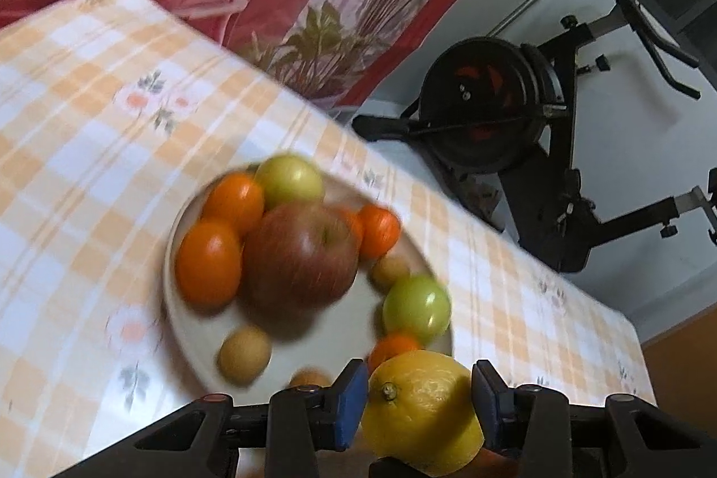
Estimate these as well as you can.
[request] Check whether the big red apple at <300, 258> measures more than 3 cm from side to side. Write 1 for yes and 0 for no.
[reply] 1
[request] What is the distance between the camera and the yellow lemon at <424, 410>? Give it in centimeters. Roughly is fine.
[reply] 15 cm
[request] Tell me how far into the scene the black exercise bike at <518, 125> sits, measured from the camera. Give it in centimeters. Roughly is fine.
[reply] 124 cm
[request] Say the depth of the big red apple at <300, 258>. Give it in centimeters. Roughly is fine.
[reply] 21 cm
